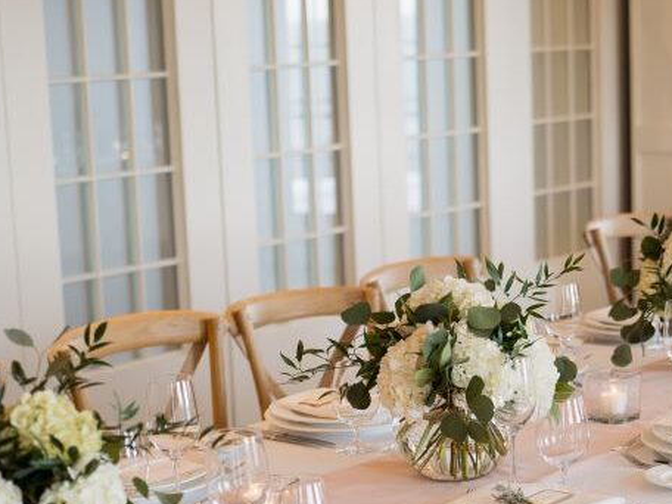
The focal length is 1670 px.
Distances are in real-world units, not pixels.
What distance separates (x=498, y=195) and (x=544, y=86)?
70 centimetres

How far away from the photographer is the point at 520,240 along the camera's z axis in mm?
7377

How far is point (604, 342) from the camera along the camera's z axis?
4.23m

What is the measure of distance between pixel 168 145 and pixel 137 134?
134mm

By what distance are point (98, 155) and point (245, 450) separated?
127 inches

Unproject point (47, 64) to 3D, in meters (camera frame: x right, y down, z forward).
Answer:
(-0.90, -0.59, 5.39)

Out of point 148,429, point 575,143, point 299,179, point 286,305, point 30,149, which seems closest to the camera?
point 148,429

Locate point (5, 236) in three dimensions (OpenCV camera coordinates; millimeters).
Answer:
(-1012, -44, 5231)

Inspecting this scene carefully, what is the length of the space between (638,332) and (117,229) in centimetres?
249

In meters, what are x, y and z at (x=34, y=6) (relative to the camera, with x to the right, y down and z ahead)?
(-0.92, -0.75, 5.28)

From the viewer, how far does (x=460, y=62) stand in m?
7.05

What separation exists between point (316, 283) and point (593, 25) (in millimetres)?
2327

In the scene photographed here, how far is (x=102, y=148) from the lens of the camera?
5.57 metres

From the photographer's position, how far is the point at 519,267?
24.3 feet

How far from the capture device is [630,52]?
8022mm

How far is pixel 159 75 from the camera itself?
18.8ft

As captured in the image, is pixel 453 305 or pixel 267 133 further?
pixel 267 133

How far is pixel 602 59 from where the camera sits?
7893 mm

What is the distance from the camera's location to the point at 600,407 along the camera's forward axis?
3338mm

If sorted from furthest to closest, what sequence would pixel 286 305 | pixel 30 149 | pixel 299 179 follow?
pixel 299 179
pixel 30 149
pixel 286 305

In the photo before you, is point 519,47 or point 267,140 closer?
point 267,140

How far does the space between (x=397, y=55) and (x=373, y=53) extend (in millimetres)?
146

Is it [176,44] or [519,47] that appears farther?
[519,47]
